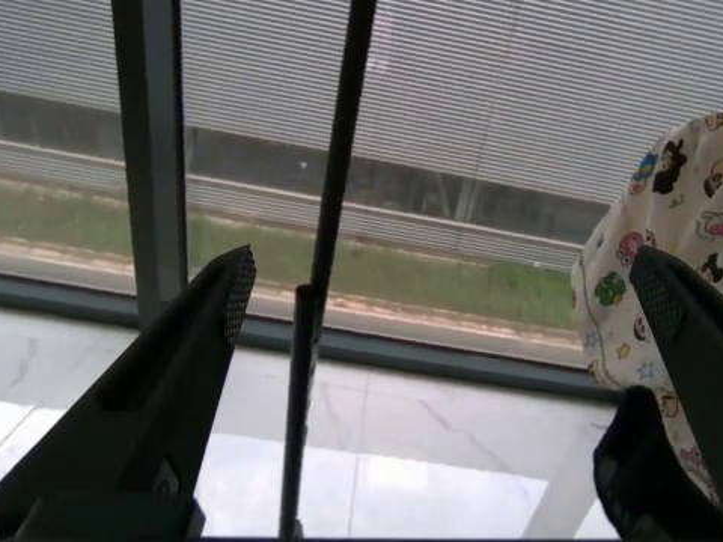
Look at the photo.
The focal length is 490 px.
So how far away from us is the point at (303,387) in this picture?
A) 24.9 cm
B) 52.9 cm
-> B
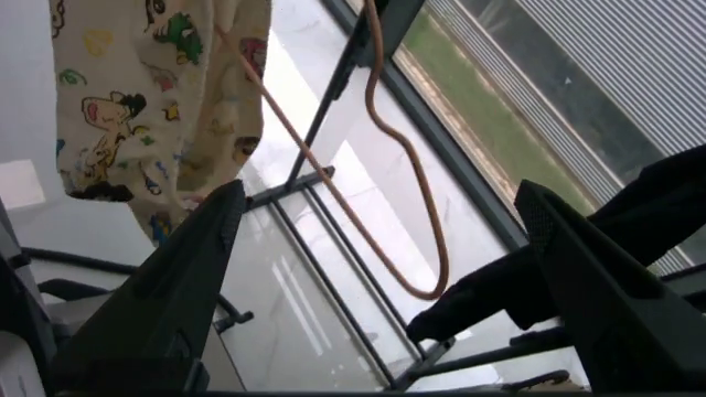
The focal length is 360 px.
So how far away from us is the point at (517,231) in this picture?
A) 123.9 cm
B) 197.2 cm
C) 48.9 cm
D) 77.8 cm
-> A
